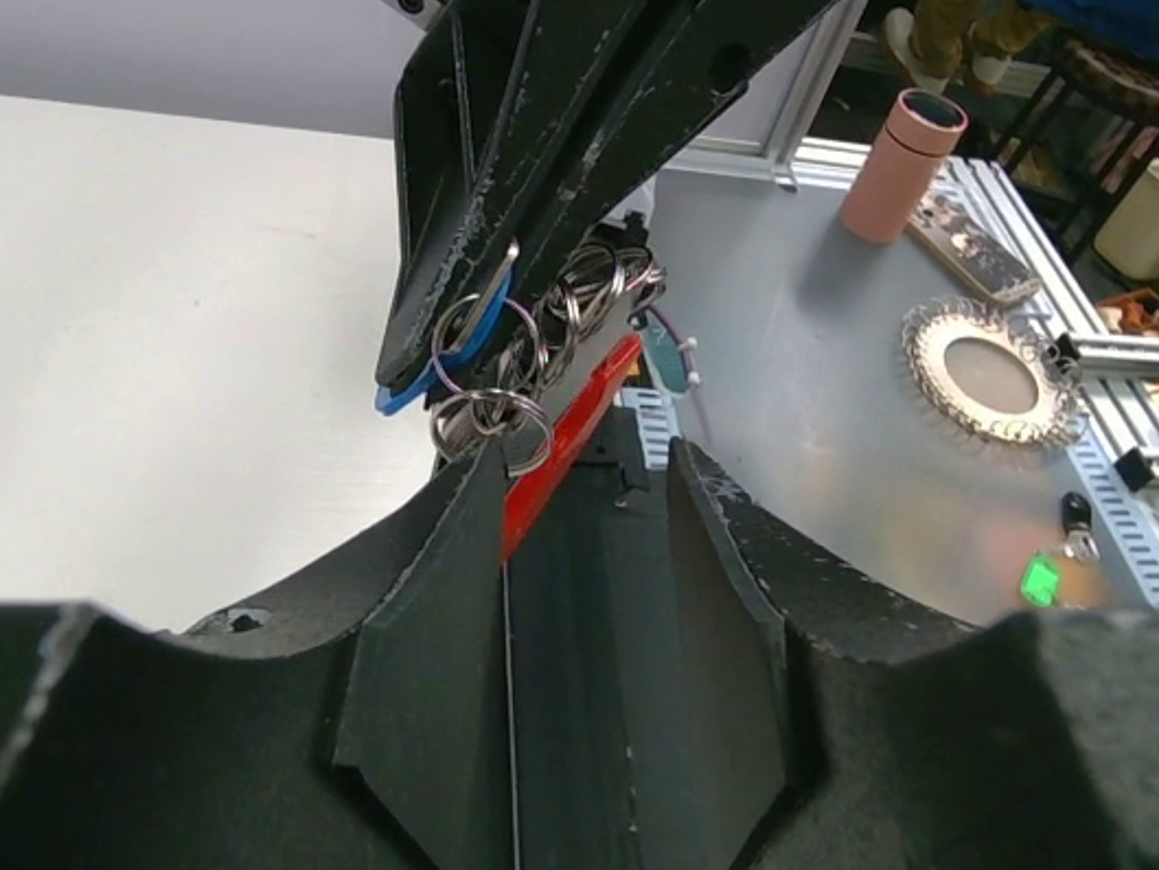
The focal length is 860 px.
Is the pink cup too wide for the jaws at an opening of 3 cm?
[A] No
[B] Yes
B

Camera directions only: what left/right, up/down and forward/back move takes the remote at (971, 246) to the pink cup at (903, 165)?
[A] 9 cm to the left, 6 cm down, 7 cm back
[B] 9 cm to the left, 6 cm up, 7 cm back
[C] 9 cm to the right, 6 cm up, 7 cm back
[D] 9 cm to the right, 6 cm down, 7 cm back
B

